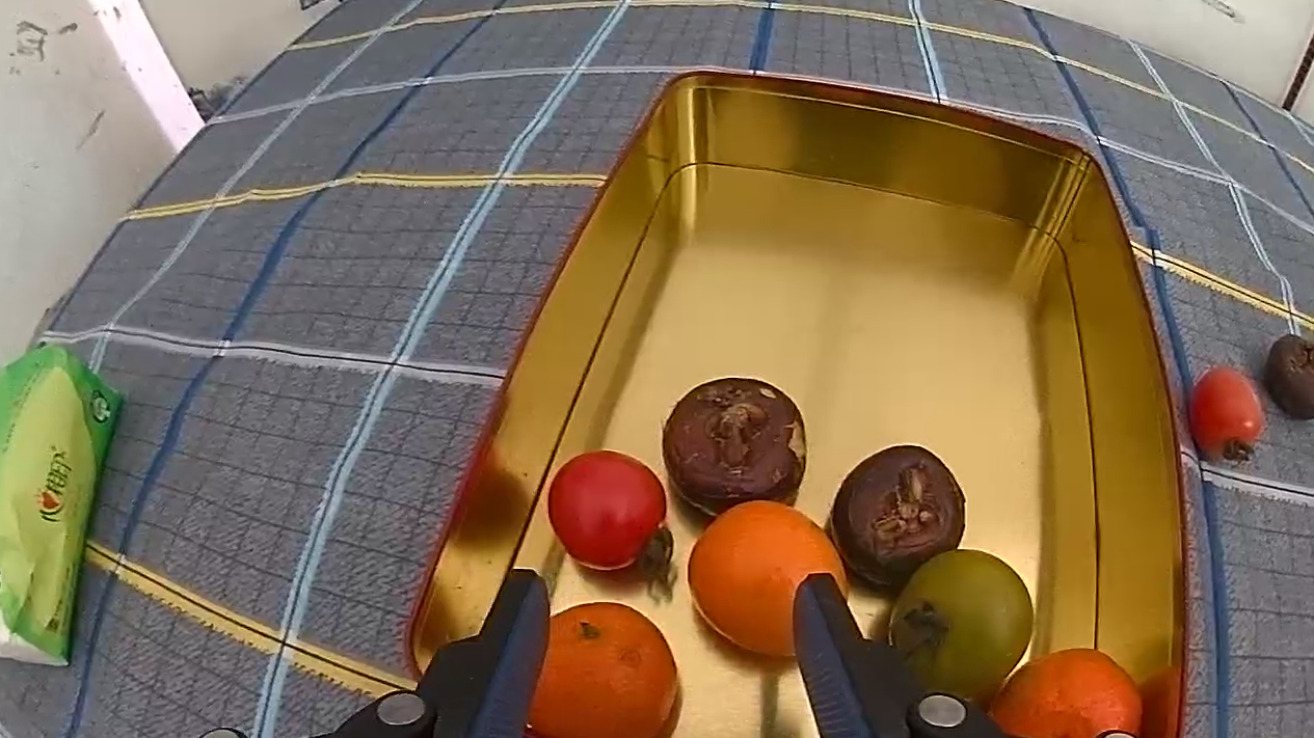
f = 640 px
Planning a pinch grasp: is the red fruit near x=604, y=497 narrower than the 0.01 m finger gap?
nope
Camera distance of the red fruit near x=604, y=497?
0.160 m
